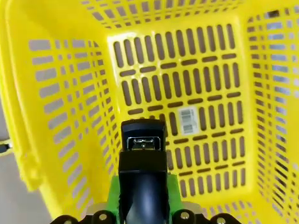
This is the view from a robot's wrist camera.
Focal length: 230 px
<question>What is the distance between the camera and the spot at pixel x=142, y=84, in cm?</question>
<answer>27 centimetres</answer>
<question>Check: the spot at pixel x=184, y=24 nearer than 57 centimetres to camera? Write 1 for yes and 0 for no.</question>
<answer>1</answer>
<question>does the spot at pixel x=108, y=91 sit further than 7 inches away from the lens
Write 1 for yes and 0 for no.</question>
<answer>1</answer>
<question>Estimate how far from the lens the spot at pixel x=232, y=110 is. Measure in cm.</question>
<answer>27 centimetres</answer>
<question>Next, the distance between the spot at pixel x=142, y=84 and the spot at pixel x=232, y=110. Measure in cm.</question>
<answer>11 centimetres</answer>
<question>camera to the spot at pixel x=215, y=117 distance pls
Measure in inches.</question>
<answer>11 inches</answer>
